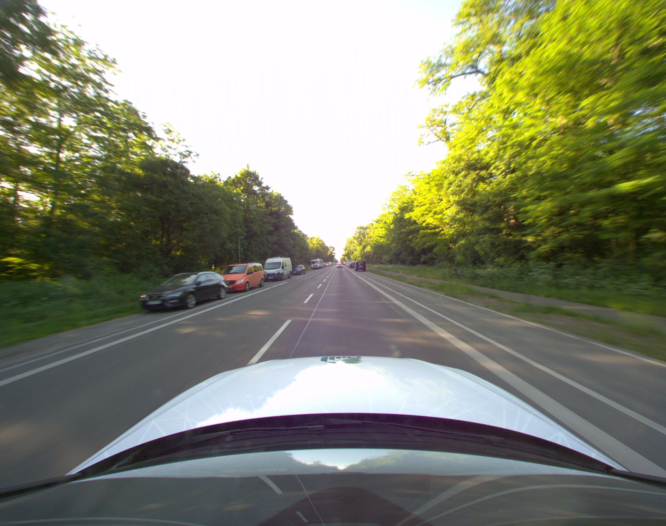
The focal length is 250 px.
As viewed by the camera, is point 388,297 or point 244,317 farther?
point 388,297

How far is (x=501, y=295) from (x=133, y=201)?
22.4m

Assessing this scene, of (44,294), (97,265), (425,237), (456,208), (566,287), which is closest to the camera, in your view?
(566,287)

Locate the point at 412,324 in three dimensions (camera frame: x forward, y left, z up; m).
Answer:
(6.14, -1.84, -1.53)

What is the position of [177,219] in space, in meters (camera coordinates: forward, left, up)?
(19.25, 12.38, 3.20)

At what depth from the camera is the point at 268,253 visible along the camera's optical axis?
1597 inches

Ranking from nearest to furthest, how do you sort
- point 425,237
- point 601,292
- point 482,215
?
point 601,292 → point 482,215 → point 425,237

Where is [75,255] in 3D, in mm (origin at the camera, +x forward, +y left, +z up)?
(15003, 15773, 348)

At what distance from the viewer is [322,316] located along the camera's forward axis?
7.16 metres

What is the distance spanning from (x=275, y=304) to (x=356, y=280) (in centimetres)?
1227

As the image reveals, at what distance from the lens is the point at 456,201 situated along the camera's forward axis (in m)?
19.8

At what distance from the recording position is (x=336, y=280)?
22.6 metres

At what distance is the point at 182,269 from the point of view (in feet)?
76.2

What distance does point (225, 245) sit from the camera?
105 ft

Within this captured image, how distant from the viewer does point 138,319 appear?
8272mm

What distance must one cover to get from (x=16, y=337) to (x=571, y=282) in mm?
18352

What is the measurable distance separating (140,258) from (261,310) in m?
14.7

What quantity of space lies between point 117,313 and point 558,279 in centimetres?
1788

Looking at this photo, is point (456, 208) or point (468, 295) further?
point (456, 208)

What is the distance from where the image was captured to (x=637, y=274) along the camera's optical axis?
9.60 metres

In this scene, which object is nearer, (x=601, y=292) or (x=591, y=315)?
(x=591, y=315)

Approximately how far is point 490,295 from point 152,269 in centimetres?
2094

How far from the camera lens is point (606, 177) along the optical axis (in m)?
10.7
